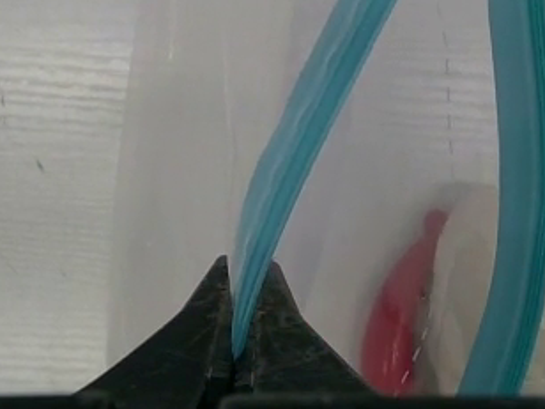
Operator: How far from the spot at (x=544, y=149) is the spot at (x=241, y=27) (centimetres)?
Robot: The vector from the spot at (x=241, y=27) to the spot at (x=544, y=149) has a length of 12.7 cm.
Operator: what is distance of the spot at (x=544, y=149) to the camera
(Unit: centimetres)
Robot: The spot at (x=544, y=149) appears at a camera distance of 26.9 cm.
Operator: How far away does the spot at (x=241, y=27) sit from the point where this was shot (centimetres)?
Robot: In camera coordinates, the spot at (x=241, y=27) has a depth of 26.7 cm.
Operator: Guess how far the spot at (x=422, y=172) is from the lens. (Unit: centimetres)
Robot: The distance from the camera to the spot at (x=422, y=172) is 27.3 cm.
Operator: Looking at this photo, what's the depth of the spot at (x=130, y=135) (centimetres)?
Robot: The range from the camera to the spot at (x=130, y=135) is 27.3 cm.
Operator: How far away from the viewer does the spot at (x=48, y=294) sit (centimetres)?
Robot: The camera is separated from the spot at (x=48, y=294) by 28.2 cm.
